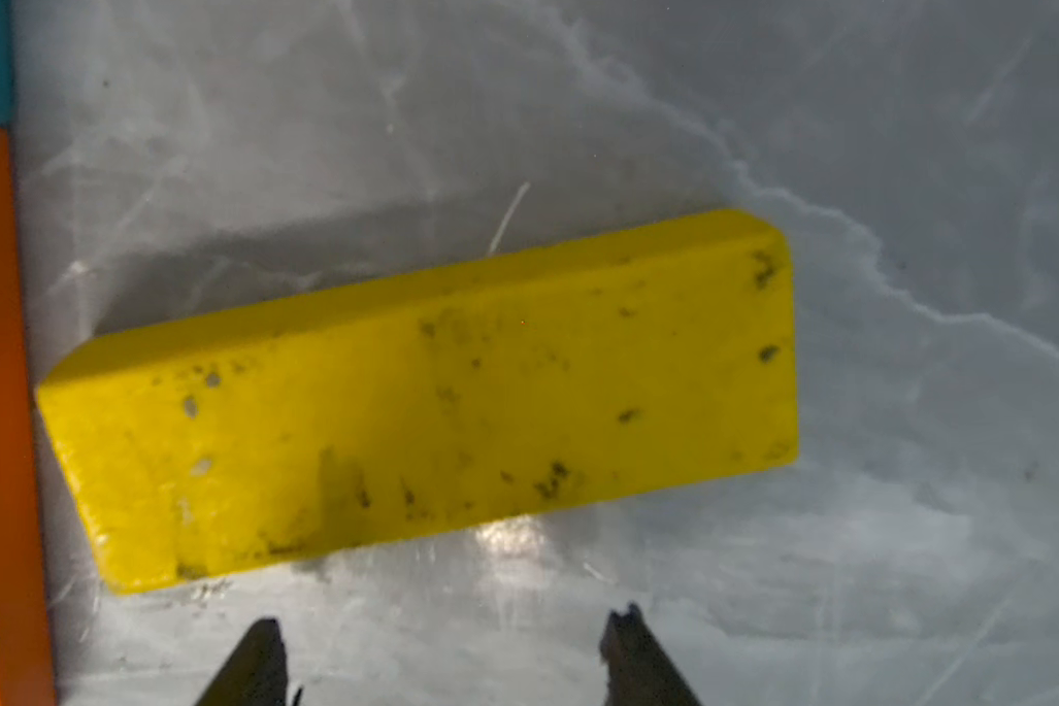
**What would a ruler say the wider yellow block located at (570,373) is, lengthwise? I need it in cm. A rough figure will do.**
It's about 9 centimetres long.

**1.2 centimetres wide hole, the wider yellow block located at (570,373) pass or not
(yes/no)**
no

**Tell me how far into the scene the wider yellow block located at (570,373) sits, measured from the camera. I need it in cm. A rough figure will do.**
It's about 8 centimetres away.

